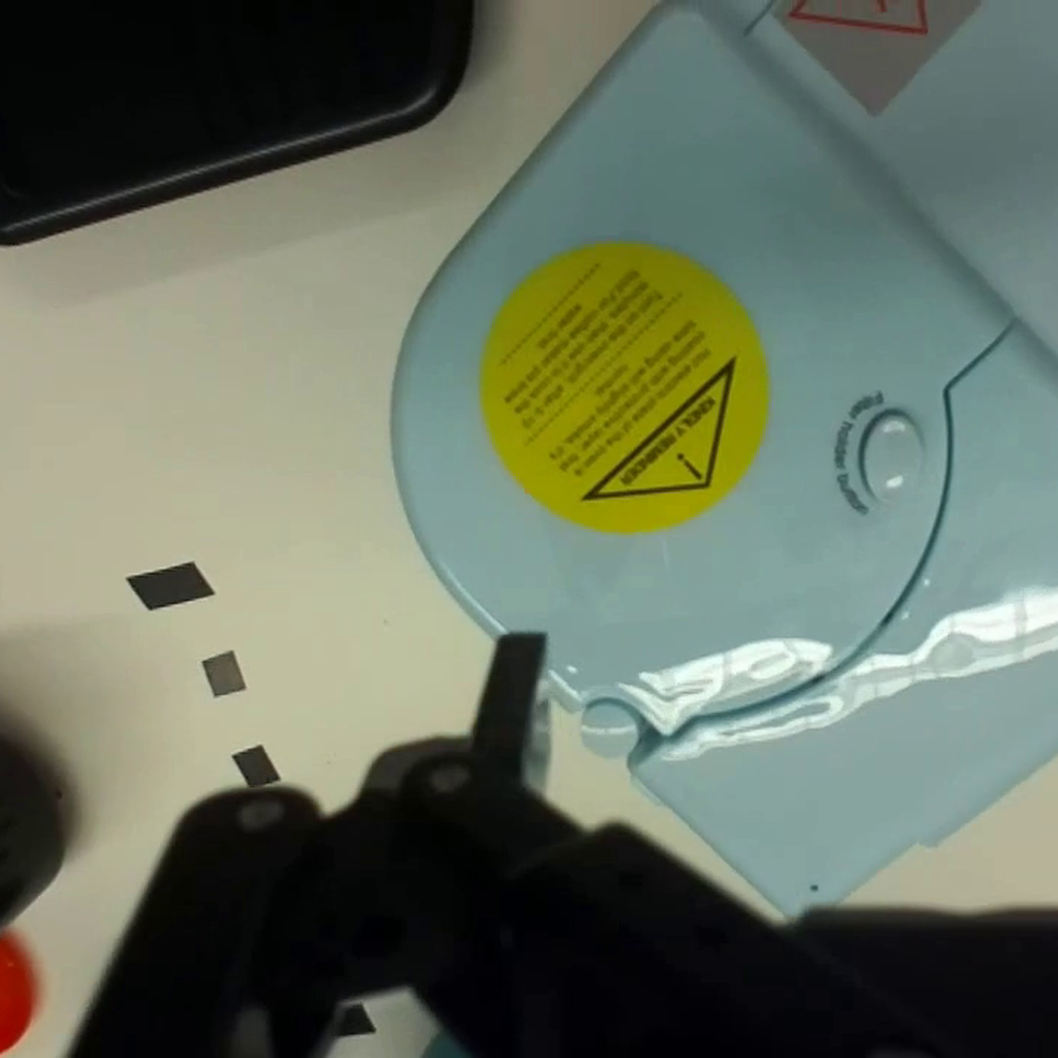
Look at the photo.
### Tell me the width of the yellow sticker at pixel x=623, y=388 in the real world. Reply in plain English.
The yellow sticker at pixel x=623, y=388 is approximately 6.4 centimeters in width.

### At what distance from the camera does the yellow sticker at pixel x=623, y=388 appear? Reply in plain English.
The distance from the camera to the yellow sticker at pixel x=623, y=388 is 23.8 centimeters.

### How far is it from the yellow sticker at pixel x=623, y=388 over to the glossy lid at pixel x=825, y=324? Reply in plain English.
The 3D distance between the yellow sticker at pixel x=623, y=388 and the glossy lid at pixel x=825, y=324 comes to 4.5 centimeters.

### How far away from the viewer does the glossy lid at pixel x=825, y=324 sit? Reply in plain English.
Relative to the camera, the glossy lid at pixel x=825, y=324 sits at a depth of 22.7 centimeters.

